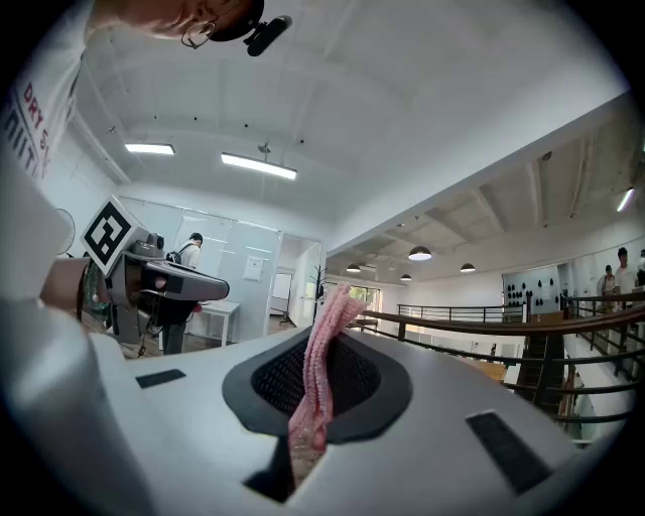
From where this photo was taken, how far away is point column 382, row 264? 627 cm
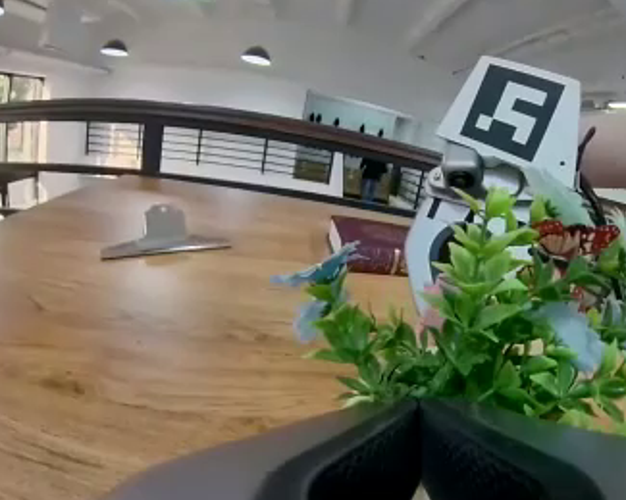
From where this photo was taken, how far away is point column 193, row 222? 54 cm
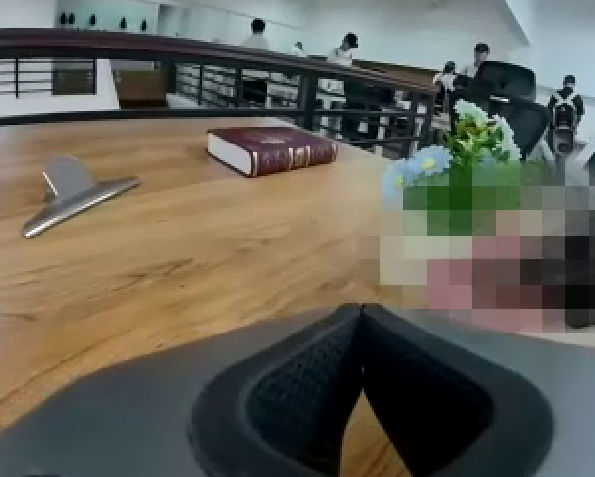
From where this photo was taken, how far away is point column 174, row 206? 37 cm
